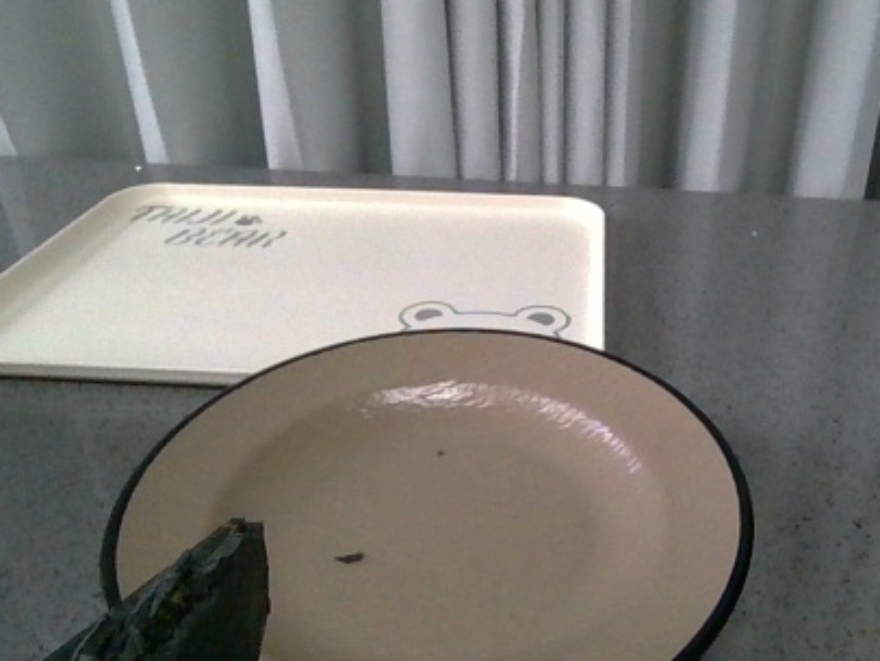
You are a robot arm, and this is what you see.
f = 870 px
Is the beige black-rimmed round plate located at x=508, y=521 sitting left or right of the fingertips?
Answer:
Left.
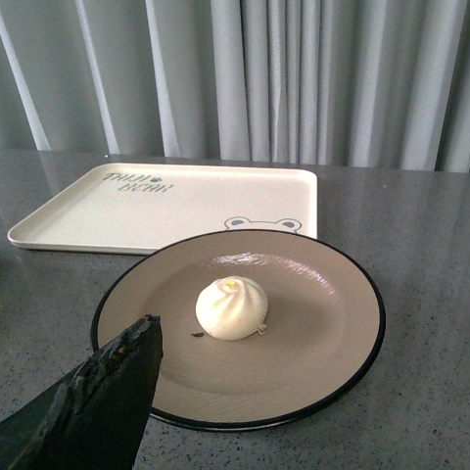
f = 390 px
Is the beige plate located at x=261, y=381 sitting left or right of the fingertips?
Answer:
Left.
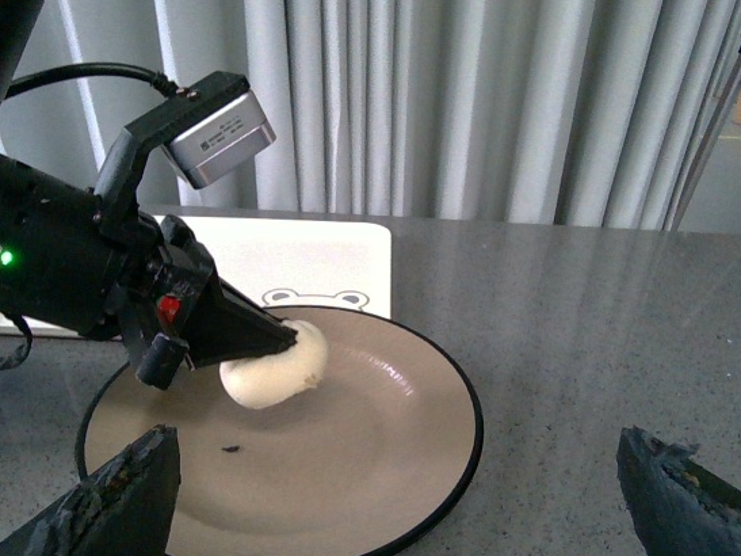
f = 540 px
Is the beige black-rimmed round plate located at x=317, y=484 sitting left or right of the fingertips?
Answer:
Left.
